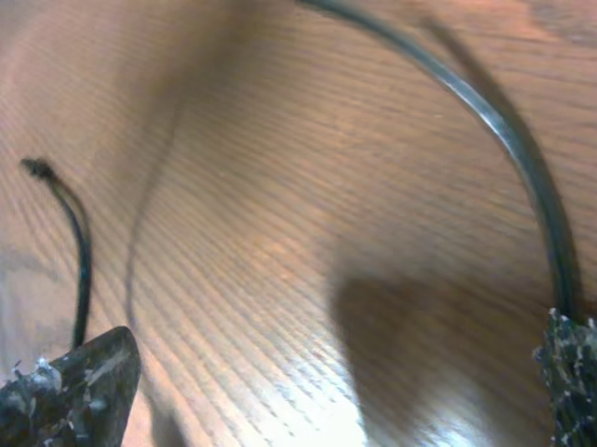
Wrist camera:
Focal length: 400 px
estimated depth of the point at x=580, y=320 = 9.3 cm
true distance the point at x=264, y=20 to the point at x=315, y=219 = 10.3 cm
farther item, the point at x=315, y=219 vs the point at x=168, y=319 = the point at x=168, y=319
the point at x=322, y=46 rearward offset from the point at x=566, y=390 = 8.0 cm
